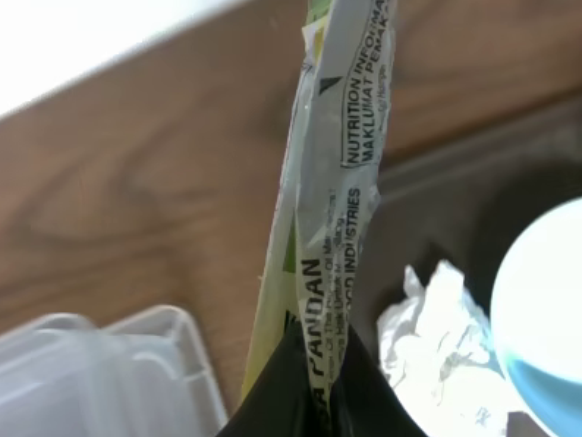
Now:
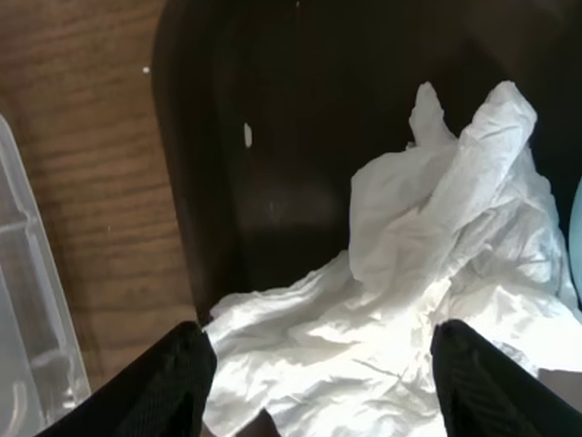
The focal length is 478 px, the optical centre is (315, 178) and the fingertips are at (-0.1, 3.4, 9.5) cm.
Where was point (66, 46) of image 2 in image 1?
[217, 271]
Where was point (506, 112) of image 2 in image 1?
[445, 278]
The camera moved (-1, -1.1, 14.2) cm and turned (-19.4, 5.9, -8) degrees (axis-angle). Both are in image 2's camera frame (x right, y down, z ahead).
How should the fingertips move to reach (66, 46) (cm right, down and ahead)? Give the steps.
Same point in image 1: (217, 271)
Lens distortion: small
Without the rotation = (217, 271) rotated by (19.4, -5.9, 8) degrees = (164, 90)
Disparity in x = 164 - 66 = 98 px
Pixels from centre = 164 - 315 = -151 px
Depth = (focal length * move right - pixels from centre * move ahead) / disparity = (478 * (-1) - (-151) * 14.2) / 98 = (-478 - (-2144.2)) / 98 = 1666.2 / 98 = 17.0 cm
Right of the camera = (x - centre x) * depth / focal length = (66 - 315) * 17.0 / 478 = -8.9 cm
Down from the camera = (y - centre y) * depth / focal length = (46 - 178) * 17.0 / 478 = -4.7 cm
Offset = (right, down, depth) - fingertips = (-8.9, -4.7, 17.0) - (-0.1, 3.4, 9.5) = (-8.8, -8.1, 7.5) cm
Between the fingers? no
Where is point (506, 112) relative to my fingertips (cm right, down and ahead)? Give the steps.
Same point in image 1: (445, 278)
Lens distortion: small
Without the rotation = (445, 278) rotated by (19.4, -5.9, 8) degrees = (388, 127)
Disparity in x = 388 - 506 = -118 px
Pixels from centre = 388 - 315 = 73 px
Depth = (focal length * move right - pixels from centre * move ahead) / disparity = (478 * (-1) - 73 * 14.2) / (-118) = (-478 - 1036.6) / (-118) = -1514.6 / (-118) = 12.8 cm
Right of the camera = (x - centre x) * depth / focal length = (506 - 315) * 12.8 / 478 = 5.1 cm
Down from the camera = (y - centre y) * depth / focal length = (112 - 178) * 12.8 / 478 = -1.8 cm
Offset = (right, down, depth) - fingertips = (5.1, -1.8, 12.8) - (-0.1, 3.4, 9.5) = (5.2, -5.2, 3.3) cm
Between the fingers? no
